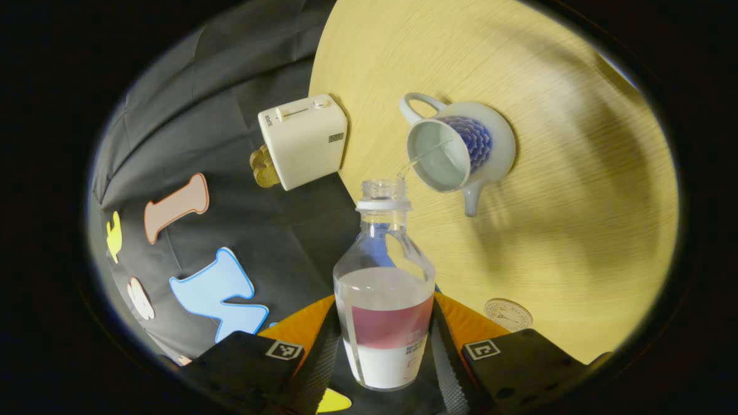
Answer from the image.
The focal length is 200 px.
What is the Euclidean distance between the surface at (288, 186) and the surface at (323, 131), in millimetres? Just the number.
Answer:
198
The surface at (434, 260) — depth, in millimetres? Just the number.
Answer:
382
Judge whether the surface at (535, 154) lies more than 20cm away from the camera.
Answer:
No.
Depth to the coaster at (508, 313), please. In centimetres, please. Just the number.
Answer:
24
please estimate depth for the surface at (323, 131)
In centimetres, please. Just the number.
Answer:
35
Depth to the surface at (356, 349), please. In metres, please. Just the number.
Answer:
0.10
